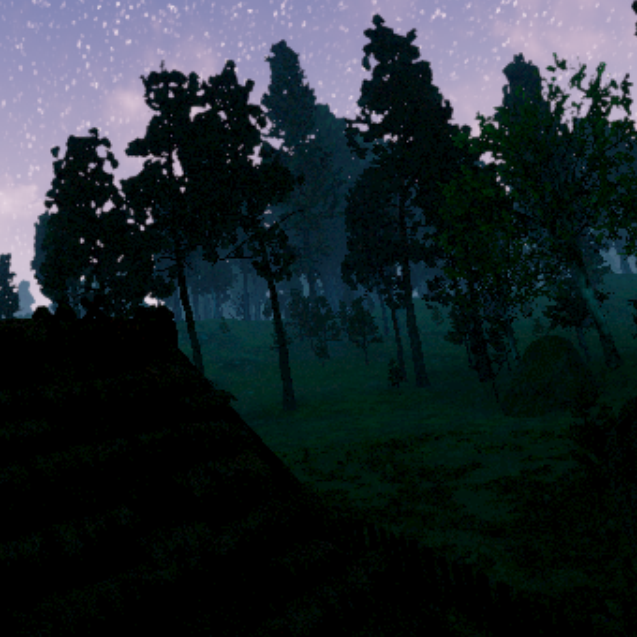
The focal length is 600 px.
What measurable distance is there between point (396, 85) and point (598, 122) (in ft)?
103

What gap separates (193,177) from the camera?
5834cm

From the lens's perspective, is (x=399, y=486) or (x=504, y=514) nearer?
(x=504, y=514)

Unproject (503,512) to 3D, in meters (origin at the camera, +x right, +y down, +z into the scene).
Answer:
(5.93, 6.21, 21.65)

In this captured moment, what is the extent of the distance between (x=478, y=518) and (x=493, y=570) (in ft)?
16.8

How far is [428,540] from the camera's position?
19159mm

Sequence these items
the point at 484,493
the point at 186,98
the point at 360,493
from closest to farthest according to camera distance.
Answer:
the point at 484,493
the point at 360,493
the point at 186,98

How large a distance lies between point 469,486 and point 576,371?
71.7 ft

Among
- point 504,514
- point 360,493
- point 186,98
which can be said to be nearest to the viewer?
point 504,514

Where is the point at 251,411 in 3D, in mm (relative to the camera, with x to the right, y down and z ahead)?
(-7092, 9373, 63786)

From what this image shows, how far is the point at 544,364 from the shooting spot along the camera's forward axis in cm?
4540

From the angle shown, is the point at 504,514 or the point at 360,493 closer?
the point at 504,514

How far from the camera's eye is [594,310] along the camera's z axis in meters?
46.6

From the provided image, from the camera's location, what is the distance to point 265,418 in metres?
59.2

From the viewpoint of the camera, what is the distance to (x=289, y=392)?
6118 cm

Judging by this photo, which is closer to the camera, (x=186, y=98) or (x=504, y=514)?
(x=504, y=514)

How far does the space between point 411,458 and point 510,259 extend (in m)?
28.5

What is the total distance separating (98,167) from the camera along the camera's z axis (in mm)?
57711

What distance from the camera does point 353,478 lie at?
3064 centimetres

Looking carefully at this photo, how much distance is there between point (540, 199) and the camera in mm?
45865

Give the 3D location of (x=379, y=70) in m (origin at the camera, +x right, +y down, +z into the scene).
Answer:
(7.26, -29.53, 68.91)

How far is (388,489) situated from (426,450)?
8.28 metres

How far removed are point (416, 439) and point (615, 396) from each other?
1376cm
